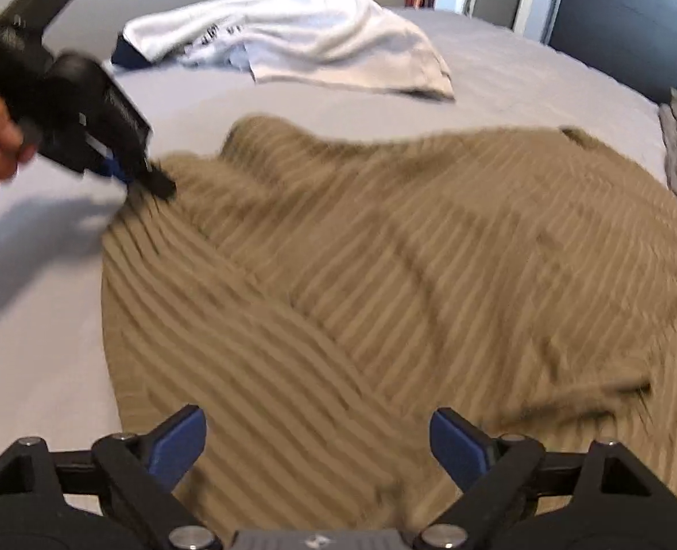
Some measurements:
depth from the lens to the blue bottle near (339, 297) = not in this picture
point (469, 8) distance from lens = 2959 mm
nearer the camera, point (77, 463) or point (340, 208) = point (77, 463)
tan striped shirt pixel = (442, 291)
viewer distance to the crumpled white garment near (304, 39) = 529 mm
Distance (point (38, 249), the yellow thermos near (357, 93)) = not in view
